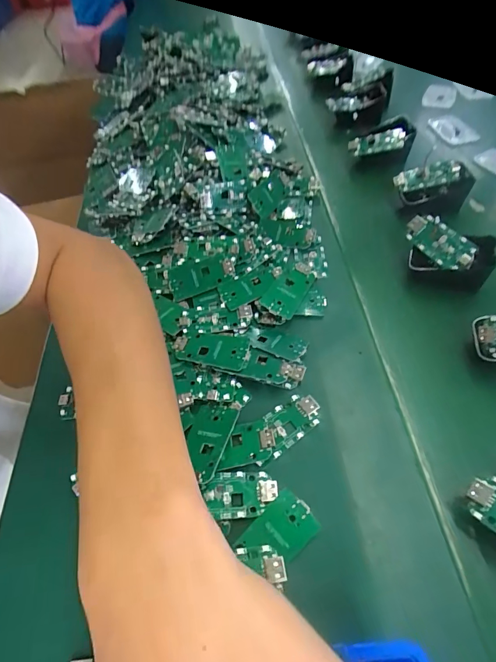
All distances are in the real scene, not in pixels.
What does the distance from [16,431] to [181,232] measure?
9.92 inches

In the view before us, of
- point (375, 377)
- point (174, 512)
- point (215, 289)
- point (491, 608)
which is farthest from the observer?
point (215, 289)

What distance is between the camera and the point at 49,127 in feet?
2.541

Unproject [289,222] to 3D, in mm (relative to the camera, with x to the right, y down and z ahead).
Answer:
(44, -115, 404)

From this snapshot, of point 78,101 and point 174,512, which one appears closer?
point 174,512

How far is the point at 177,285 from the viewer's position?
1.196 ft

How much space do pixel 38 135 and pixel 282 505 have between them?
35.77 inches

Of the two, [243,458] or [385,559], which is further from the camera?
[243,458]

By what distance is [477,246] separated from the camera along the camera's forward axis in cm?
33.6

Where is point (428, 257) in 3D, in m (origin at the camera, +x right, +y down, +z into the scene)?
(0.165, -0.067, 0.349)

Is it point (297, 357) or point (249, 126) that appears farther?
point (249, 126)

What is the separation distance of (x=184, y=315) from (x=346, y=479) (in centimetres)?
19.0

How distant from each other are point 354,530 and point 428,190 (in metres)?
0.338

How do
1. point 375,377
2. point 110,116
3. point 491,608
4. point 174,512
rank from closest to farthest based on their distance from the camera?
point 174,512
point 491,608
point 375,377
point 110,116

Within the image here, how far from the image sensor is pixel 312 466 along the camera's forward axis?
26.5cm

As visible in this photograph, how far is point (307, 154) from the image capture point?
1.640 feet

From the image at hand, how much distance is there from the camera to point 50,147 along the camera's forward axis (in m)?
0.847

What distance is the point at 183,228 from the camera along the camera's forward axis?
39.1 cm

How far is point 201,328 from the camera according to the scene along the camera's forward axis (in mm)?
334

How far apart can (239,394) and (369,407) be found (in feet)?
0.328

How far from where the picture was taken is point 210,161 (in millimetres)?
420

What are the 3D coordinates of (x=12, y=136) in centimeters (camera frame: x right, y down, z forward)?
(-52.2, -43.1, 84.8)

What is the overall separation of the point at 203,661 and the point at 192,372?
209 mm
